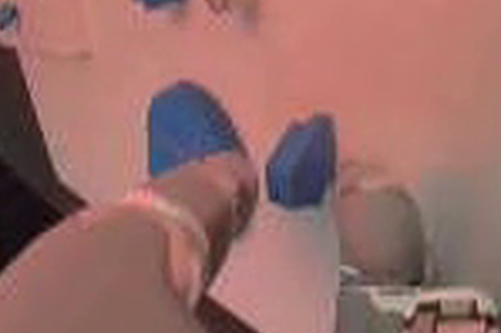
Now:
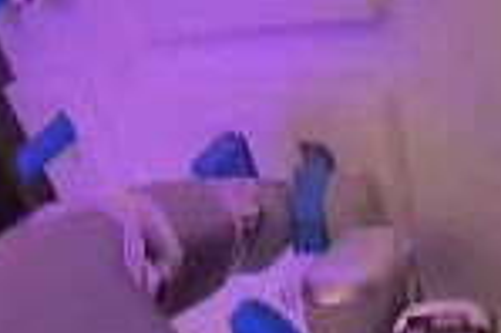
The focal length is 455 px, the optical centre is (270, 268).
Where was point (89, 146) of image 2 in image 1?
out of view
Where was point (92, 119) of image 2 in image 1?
out of view
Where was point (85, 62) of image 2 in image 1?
out of view
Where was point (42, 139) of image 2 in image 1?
out of view
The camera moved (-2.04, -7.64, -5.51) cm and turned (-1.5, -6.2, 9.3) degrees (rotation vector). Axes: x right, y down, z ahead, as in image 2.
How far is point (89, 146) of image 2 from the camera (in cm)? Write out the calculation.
Same point in image 1: out of view, so can't triangulate
Estimated depth ≈ 25.9 cm
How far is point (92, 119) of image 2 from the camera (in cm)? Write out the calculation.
Same point in image 1: out of view, so can't triangulate
Estimated depth ≈ 23.8 cm
